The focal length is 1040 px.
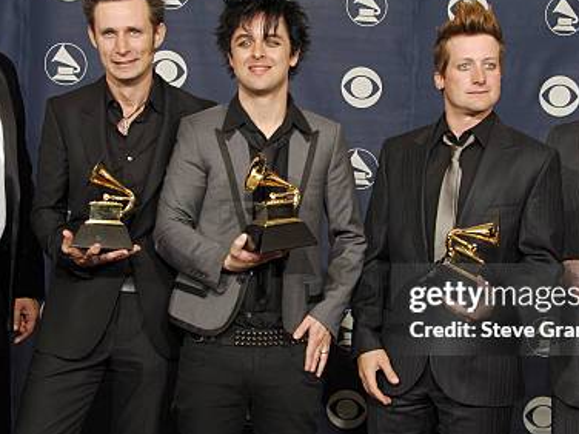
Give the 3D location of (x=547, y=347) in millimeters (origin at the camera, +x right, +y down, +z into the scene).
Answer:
(761, 384, 3051)

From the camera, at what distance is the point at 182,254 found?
2821 mm

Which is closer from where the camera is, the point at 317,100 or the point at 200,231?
the point at 200,231

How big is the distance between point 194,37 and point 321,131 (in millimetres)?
1122

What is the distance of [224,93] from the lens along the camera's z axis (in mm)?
3922

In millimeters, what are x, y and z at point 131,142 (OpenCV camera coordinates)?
(-458, -217, 3009)

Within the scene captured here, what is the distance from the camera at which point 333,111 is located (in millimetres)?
3934

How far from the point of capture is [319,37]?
3909 millimetres

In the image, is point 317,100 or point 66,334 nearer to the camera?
point 66,334

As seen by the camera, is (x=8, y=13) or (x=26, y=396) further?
(x=8, y=13)

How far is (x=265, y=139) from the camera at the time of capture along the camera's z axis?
9.63ft

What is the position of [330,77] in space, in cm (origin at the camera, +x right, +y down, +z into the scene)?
(16, -53, 393)

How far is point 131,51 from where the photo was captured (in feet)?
9.71

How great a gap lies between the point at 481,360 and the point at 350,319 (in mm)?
1154

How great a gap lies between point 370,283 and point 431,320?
22 centimetres

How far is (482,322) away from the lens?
9.39 feet

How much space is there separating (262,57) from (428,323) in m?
0.88

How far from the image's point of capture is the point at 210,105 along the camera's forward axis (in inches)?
124

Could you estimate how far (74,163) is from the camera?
2987mm

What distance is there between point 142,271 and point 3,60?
90cm

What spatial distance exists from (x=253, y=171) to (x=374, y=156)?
1291 mm
